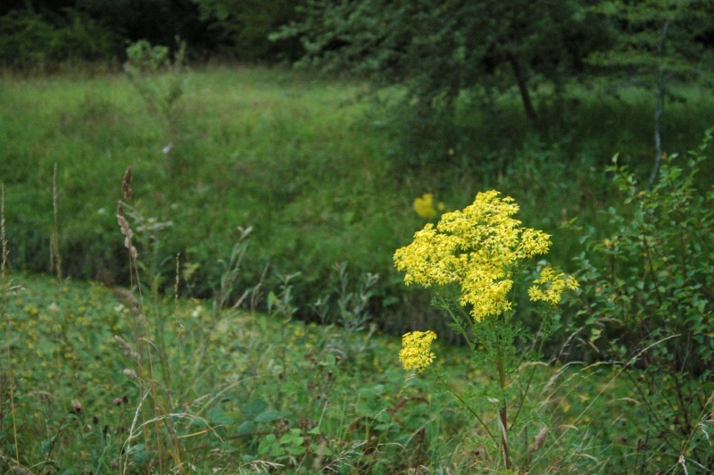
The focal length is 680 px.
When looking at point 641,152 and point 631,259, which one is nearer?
point 631,259

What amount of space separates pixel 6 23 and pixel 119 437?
1583 cm

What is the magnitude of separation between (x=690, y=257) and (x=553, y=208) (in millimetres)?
2881

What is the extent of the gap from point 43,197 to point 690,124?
24.3 feet

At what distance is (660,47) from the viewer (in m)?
6.45

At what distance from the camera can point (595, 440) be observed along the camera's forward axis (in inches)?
122

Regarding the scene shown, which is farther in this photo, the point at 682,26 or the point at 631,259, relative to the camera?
the point at 682,26

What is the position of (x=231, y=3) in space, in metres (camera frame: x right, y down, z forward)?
(-3.19, -5.97, 17.28)

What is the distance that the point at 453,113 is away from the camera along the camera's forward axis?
774 centimetres

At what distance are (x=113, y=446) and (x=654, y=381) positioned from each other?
2332 millimetres

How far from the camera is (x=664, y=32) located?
6.35m

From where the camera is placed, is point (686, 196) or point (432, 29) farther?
point (432, 29)

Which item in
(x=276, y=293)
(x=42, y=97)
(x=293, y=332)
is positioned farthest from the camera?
(x=42, y=97)

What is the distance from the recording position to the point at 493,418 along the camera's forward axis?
2.78 metres

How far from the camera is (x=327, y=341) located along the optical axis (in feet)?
13.3

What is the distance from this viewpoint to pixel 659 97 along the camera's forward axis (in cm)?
625

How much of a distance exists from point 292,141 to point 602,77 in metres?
3.80

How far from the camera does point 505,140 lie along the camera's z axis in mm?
7781

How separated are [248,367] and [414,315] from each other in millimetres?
1908

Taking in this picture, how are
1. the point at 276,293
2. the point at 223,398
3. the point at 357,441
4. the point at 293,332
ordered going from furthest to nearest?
1. the point at 276,293
2. the point at 293,332
3. the point at 223,398
4. the point at 357,441

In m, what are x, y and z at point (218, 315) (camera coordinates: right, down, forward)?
(-0.83, 0.47, 4.06)

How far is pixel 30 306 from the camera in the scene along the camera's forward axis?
5.06m

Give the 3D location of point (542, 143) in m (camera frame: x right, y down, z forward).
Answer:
(1.89, -0.96, 6.94)
